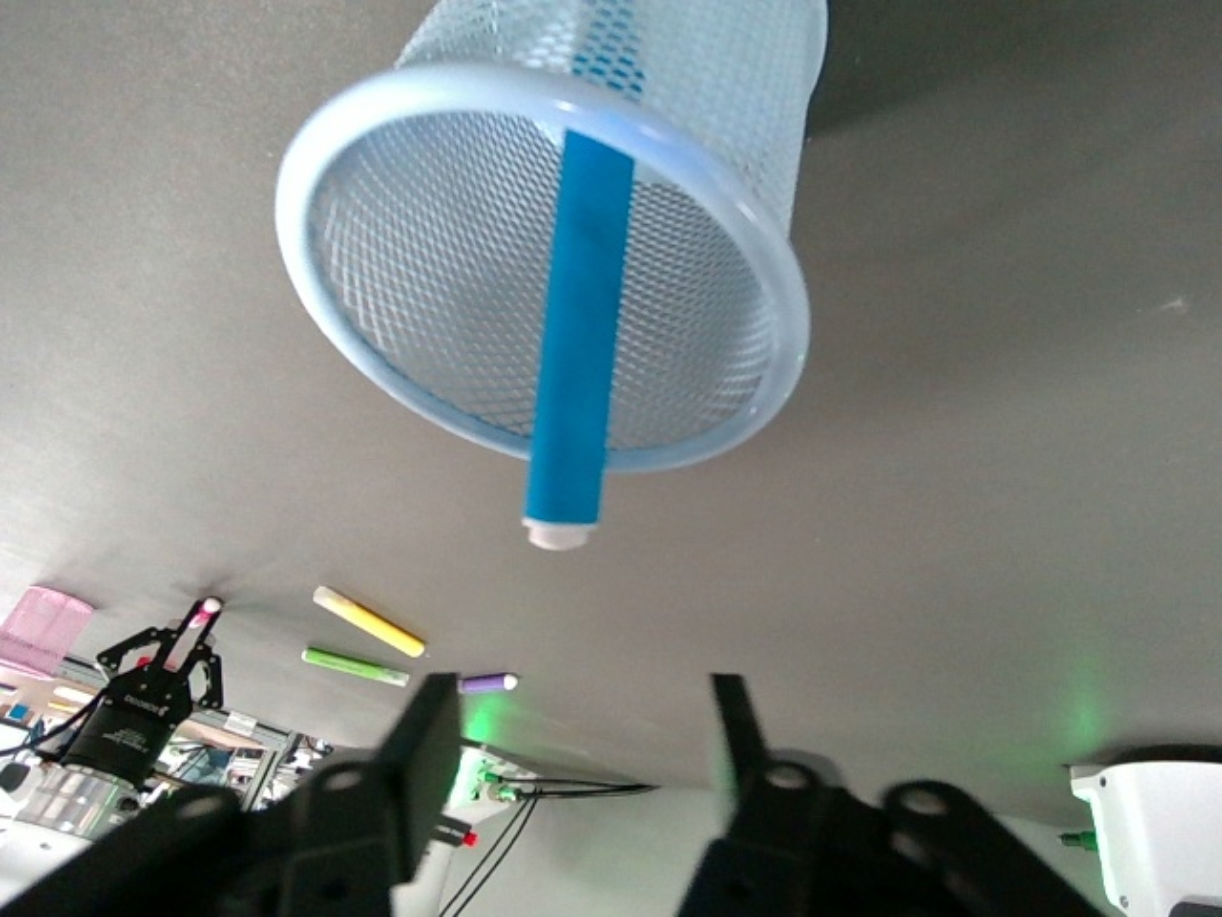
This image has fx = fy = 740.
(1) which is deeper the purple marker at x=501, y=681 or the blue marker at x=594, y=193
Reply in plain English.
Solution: The purple marker, by depth.
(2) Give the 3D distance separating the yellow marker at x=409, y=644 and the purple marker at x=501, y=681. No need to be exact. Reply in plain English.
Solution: 11cm
